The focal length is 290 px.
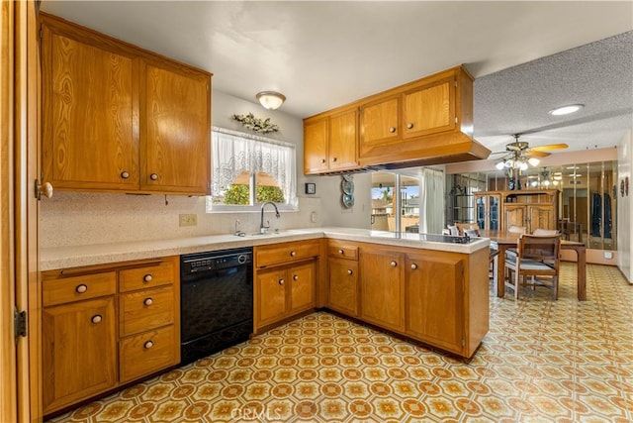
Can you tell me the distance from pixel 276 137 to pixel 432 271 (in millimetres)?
2248

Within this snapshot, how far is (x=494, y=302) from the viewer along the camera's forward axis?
364 centimetres

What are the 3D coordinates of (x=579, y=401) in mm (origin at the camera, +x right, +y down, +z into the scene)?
(1609, 1164, 1771)

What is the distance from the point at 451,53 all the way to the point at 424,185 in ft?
15.8

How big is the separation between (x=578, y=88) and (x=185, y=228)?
161 inches

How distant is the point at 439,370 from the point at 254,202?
7.61 feet

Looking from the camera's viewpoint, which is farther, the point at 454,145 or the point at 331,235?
the point at 331,235

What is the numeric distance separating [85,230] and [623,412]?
3.63 metres

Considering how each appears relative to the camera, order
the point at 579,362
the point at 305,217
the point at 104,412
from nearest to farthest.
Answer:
1. the point at 104,412
2. the point at 579,362
3. the point at 305,217

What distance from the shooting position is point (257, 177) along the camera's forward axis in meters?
3.26

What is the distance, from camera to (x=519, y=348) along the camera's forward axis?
96.3 inches

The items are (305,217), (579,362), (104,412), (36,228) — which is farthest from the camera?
(305,217)

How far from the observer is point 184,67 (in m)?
2.35

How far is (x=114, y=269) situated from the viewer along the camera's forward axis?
5.83 feet

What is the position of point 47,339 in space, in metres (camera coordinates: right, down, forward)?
(-1.45, 0.69, 1.56)

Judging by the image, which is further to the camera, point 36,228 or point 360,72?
point 360,72

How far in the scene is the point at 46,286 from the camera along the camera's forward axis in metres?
1.55

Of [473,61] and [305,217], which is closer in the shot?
[473,61]

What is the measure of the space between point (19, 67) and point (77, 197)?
181cm

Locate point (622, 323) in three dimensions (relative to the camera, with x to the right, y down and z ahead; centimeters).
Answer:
(313, 114, 296)

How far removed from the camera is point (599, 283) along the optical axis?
14.7ft

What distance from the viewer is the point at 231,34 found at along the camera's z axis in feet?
6.44

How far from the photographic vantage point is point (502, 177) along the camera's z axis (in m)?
7.14
